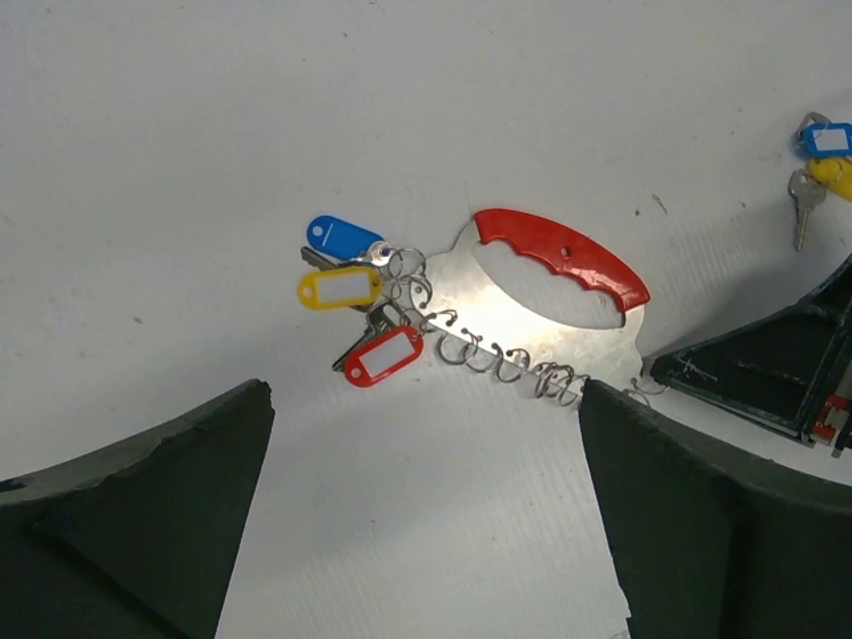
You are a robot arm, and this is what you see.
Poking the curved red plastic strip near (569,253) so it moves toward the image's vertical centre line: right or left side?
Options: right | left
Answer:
right
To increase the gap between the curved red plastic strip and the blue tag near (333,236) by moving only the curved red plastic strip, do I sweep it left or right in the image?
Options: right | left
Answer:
right
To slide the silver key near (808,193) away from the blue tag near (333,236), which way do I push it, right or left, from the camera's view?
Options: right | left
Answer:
right
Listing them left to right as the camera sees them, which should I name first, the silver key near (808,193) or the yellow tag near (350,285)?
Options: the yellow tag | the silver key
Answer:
the yellow tag
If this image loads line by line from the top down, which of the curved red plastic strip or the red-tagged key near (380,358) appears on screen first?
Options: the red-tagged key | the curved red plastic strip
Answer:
the curved red plastic strip
